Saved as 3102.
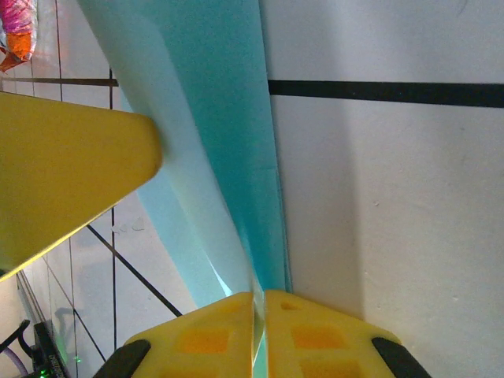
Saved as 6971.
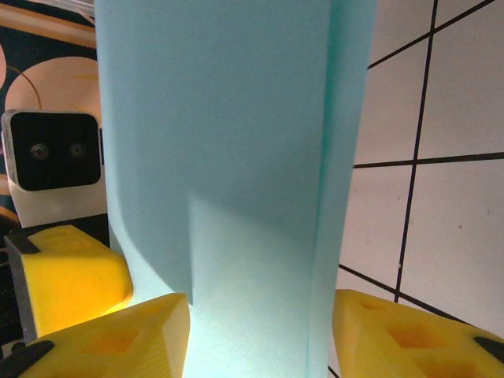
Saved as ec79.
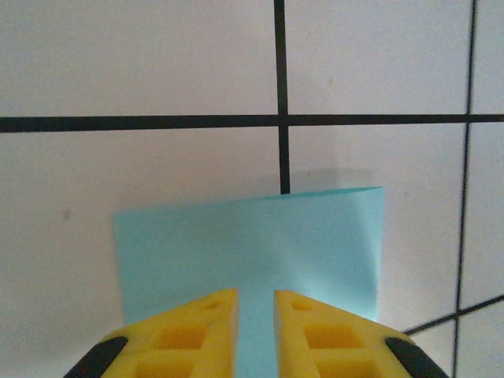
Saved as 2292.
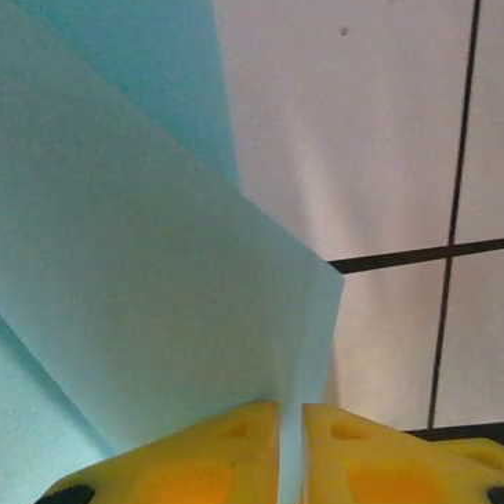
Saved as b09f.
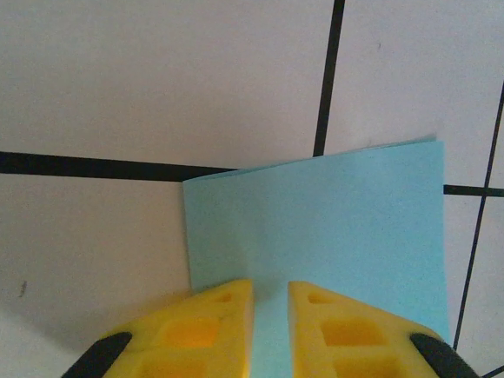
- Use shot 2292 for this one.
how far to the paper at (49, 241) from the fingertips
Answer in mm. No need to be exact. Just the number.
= 50
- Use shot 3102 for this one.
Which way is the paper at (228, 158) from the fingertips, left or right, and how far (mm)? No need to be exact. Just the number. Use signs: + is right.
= -9
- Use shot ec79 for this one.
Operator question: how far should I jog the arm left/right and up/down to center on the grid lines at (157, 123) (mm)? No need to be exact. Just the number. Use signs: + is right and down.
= (-29, -49)
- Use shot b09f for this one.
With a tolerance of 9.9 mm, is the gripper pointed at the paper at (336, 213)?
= No
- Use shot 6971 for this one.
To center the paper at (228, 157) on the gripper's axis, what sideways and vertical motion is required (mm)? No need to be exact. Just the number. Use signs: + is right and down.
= (-8, -43)
